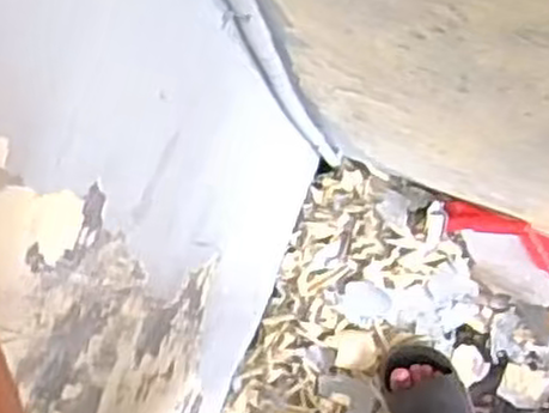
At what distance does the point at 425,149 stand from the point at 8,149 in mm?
559

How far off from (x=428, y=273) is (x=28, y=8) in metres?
0.94

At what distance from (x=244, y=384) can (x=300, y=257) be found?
7.98 inches

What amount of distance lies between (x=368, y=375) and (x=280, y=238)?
0.24 m

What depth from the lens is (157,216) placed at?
695 millimetres

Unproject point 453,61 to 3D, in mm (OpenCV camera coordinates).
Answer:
(117, -94, 592)

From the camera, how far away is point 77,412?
2.249 ft

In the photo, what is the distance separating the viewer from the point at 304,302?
1.32 meters

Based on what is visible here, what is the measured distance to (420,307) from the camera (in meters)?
1.31

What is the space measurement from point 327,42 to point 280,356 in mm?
702

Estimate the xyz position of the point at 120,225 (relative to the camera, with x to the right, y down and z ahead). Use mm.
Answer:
(-101, 14, 628)

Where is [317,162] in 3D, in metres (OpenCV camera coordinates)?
(0.061, -0.060, 1.269)

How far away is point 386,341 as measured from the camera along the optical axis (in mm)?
1307

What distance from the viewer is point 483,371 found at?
1315mm

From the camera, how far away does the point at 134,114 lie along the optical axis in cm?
57.9

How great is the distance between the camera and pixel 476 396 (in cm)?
131.9

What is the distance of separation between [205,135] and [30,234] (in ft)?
0.84

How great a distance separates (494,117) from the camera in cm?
69.4
